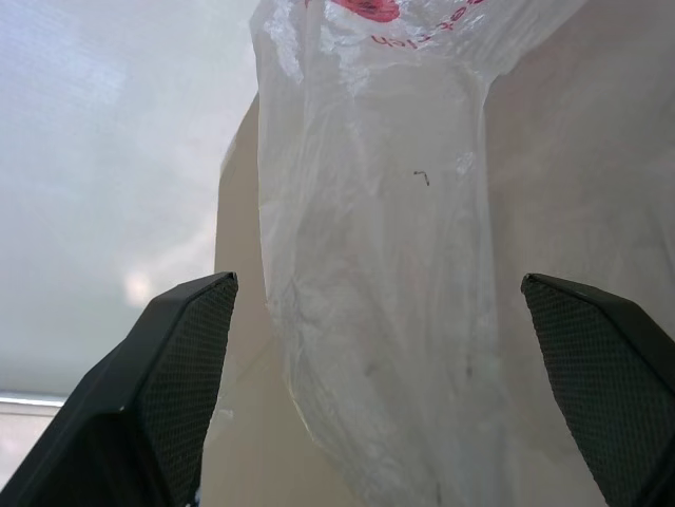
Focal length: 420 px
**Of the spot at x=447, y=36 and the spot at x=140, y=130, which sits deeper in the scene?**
spot at x=140, y=130

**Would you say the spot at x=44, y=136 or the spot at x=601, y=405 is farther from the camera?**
spot at x=44, y=136

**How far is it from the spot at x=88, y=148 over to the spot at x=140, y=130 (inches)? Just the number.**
3.7

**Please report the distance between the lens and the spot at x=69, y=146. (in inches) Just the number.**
26.5

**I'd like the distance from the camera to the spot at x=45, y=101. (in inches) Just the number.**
24.7

